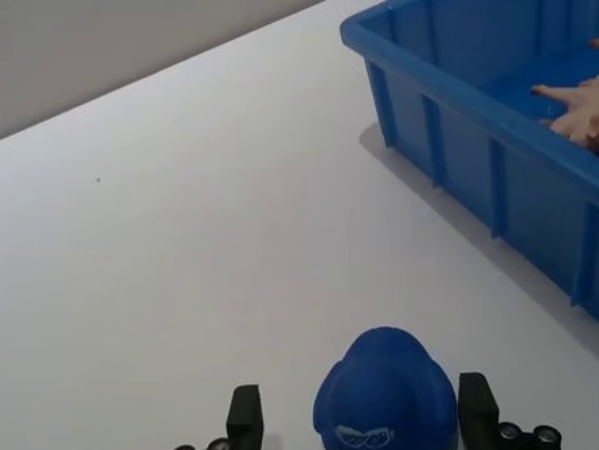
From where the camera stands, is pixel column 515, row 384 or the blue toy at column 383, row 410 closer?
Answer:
It looks like the blue toy at column 383, row 410 is nearer.
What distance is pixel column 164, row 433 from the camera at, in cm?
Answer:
Estimated at 19.7cm.
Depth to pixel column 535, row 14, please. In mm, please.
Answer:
I'd estimate 295mm.
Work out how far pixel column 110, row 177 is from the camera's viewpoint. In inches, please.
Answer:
Roughly 12.4in.
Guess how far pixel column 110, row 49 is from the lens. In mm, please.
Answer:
Roughly 435mm.
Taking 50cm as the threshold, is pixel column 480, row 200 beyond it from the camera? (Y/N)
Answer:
N
